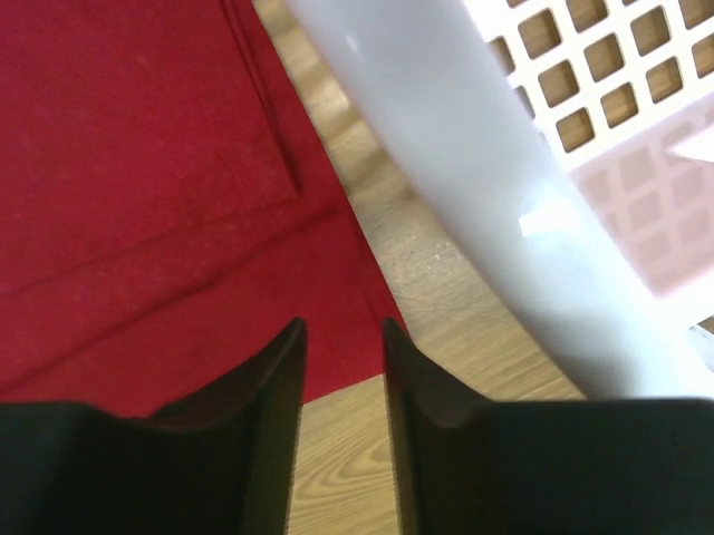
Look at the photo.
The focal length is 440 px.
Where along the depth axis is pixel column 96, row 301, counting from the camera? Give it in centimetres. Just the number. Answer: 19.7
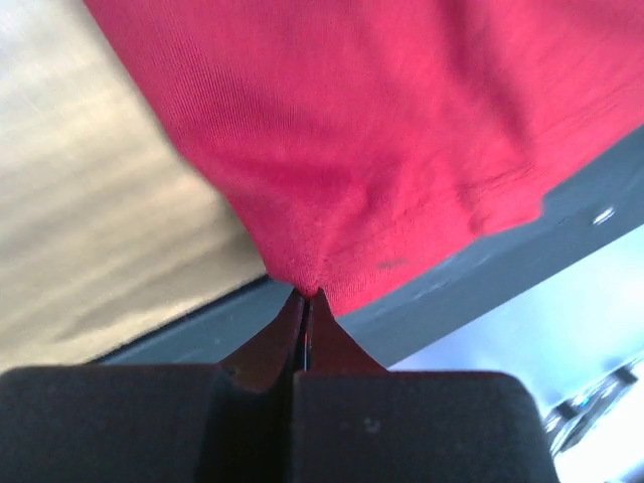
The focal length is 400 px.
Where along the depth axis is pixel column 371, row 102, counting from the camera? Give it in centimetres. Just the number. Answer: 13.6
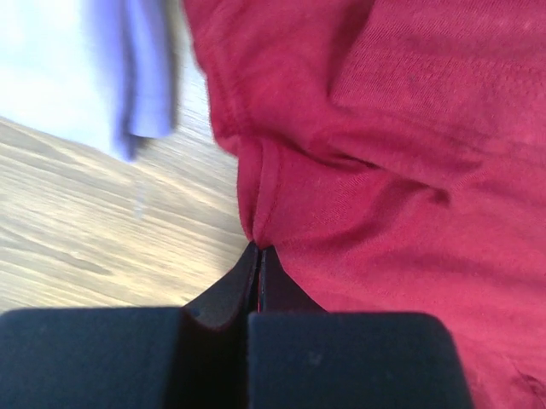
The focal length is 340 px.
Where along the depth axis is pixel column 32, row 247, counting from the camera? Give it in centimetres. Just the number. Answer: 21.2
